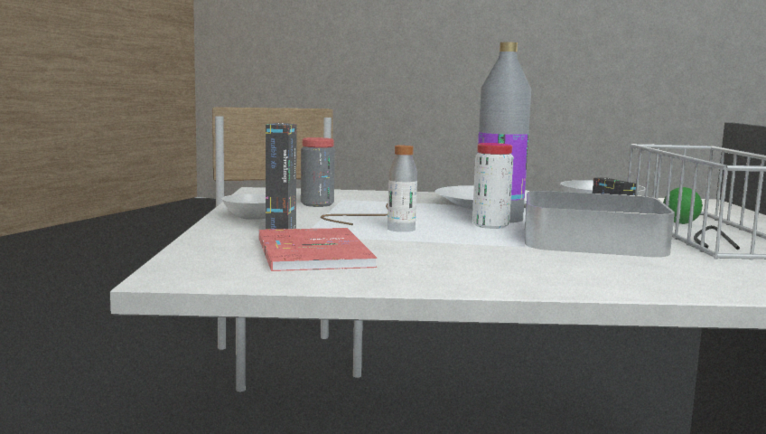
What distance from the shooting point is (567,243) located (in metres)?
1.077

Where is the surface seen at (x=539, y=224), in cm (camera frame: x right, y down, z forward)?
(23.1, 1.1, 108.4)

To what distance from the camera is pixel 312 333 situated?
2.803m

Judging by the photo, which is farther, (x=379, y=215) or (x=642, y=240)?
(x=379, y=215)

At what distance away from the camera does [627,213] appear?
1.055 m

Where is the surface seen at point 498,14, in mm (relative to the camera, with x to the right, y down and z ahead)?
(740, -1298, 4721)

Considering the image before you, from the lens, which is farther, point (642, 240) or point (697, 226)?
point (697, 226)

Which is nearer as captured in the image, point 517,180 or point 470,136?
point 517,180

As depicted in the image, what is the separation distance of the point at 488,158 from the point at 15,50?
12.909 ft

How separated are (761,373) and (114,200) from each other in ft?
14.796

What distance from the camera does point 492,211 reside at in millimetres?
1225

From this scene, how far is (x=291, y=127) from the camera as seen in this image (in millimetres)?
1130

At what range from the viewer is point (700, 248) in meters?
1.101

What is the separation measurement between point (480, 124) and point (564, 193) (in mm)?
191

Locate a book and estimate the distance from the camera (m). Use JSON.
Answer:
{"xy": [314, 250], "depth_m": 0.985}

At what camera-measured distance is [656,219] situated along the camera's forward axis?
104.9 cm

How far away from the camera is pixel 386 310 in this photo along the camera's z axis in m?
0.831

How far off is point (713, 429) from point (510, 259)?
3.084ft
